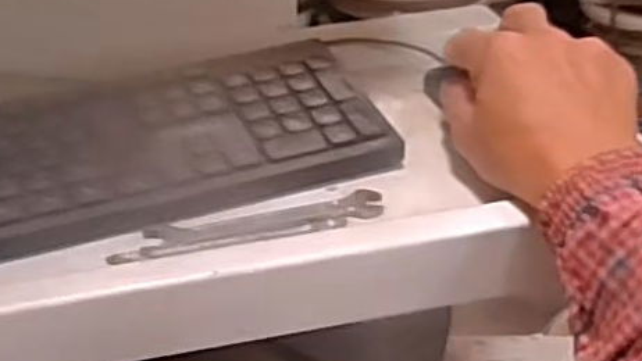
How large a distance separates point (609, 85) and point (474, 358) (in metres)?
0.43

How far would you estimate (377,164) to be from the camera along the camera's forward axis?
48.3cm

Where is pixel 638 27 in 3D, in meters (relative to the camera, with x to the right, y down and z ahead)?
(0.722, -0.347, 2.078)

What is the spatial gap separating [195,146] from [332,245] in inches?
3.89

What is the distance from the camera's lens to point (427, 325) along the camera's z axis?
2.310ft

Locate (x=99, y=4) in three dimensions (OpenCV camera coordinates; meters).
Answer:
(-0.157, -0.123, 0.589)

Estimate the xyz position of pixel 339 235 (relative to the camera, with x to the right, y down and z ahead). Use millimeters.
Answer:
(9, 28, 428)

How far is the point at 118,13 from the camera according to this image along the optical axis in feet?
1.95

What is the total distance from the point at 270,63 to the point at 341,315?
183 millimetres

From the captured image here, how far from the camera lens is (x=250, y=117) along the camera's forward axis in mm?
488

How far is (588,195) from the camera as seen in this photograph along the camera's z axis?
0.38 m

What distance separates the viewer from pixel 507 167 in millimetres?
435

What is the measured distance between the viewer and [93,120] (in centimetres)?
47.5

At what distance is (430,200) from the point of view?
0.47 metres

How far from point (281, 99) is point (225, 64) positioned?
5.2cm

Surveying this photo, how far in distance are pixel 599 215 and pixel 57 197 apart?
0.26 metres

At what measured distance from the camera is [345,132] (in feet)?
1.60

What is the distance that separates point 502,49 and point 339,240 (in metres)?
0.13
